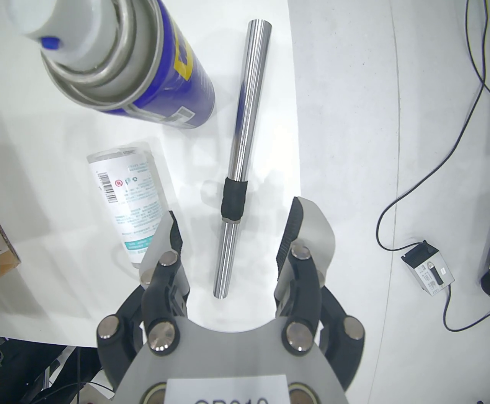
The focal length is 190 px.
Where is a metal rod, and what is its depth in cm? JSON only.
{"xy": [245, 114], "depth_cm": 13.4}
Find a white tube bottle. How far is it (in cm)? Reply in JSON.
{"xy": [130, 191], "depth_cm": 13.1}
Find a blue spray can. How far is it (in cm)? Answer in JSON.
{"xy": [153, 76], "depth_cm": 5.7}
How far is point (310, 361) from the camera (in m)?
0.052
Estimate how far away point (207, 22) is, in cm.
12.3
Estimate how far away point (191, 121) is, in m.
0.121
